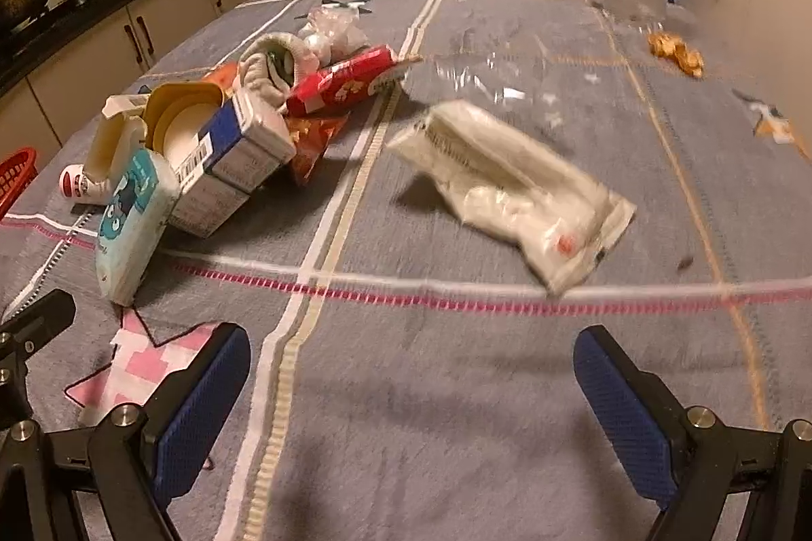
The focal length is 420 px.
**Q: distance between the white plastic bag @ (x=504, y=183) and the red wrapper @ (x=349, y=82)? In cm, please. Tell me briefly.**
As the crow flies, the white plastic bag @ (x=504, y=183) to the red wrapper @ (x=349, y=82) is 12.8 centimeters.

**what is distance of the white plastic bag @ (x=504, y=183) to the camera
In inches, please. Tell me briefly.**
The distance between the lens and the white plastic bag @ (x=504, y=183) is 8.1 inches.

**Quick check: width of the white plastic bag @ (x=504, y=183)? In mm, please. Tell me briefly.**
The real width of the white plastic bag @ (x=504, y=183) is roughly 52 millimeters.

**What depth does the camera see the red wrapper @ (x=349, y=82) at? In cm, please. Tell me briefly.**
The depth of the red wrapper @ (x=349, y=82) is 26.6 centimeters.

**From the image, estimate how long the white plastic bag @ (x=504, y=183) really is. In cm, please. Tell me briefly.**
The actual length of the white plastic bag @ (x=504, y=183) is close to 11.1 centimeters.

